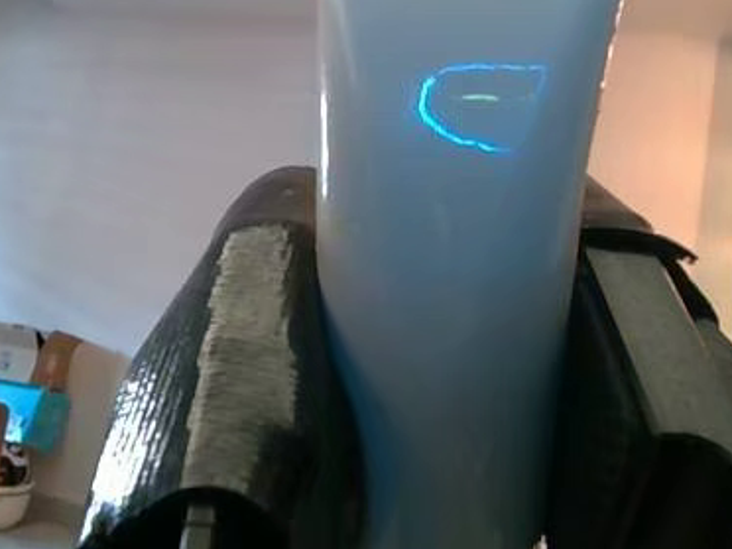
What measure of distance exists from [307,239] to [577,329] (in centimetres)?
2.4

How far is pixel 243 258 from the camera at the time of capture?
68 millimetres

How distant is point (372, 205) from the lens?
2.52 inches

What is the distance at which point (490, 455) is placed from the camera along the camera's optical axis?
0.228 feet

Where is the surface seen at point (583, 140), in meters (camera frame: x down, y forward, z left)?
(-0.011, 0.066, -0.018)

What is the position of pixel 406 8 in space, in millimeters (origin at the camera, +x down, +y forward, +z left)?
(-22, 66, -3)

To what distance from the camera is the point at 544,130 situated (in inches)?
2.54

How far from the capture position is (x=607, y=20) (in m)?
0.067

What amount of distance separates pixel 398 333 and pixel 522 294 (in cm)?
1.0

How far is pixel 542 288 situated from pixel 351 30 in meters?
0.027

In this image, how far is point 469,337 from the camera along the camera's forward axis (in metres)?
0.065

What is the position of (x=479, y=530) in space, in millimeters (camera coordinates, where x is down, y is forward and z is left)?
(22, 72, -10)

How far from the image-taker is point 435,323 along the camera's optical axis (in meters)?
0.065

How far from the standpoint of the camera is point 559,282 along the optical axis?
2.61 inches

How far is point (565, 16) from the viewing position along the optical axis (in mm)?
65
